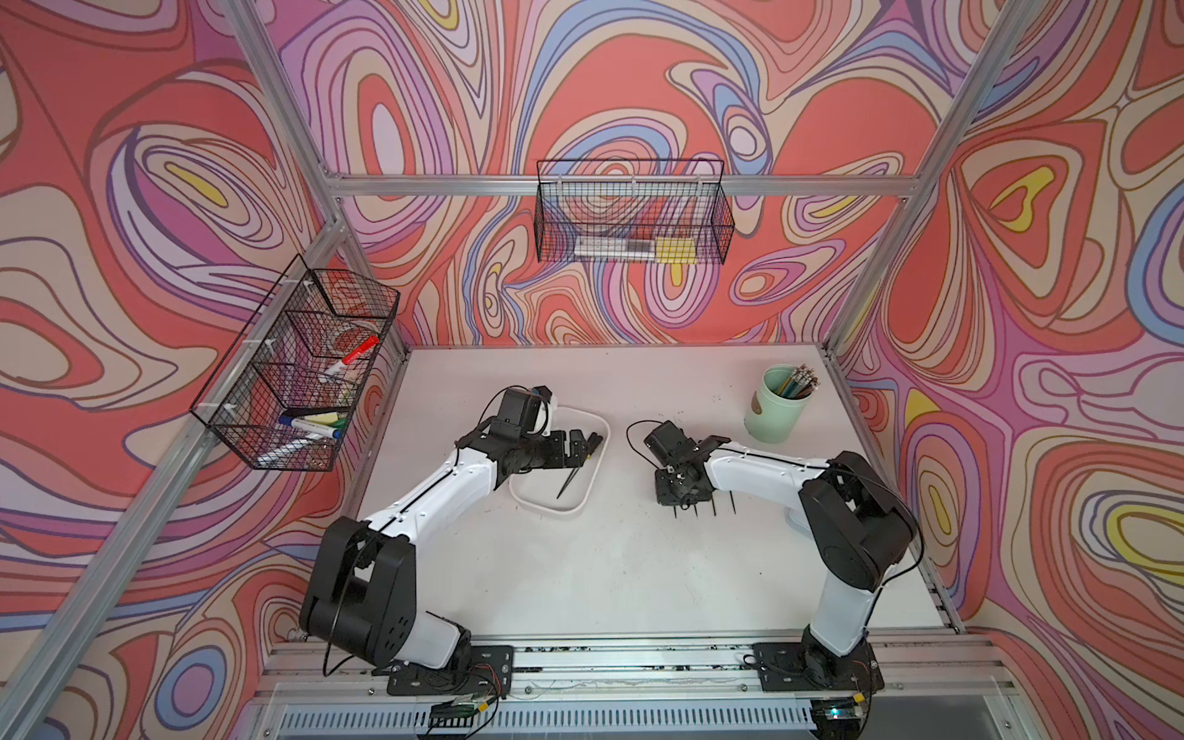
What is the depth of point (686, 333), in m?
1.238
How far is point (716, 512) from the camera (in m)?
0.930
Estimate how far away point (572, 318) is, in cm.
120.1
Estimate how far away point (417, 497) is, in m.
0.508
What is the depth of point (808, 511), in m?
0.508
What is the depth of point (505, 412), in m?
0.688
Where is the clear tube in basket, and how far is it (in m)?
(634, 248), 0.834 m
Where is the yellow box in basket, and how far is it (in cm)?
(666, 245), 92.6 cm
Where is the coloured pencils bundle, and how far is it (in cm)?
(800, 382), 91.6 cm
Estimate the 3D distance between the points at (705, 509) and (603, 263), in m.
0.608
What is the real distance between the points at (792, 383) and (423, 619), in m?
0.785
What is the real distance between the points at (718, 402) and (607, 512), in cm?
40.3
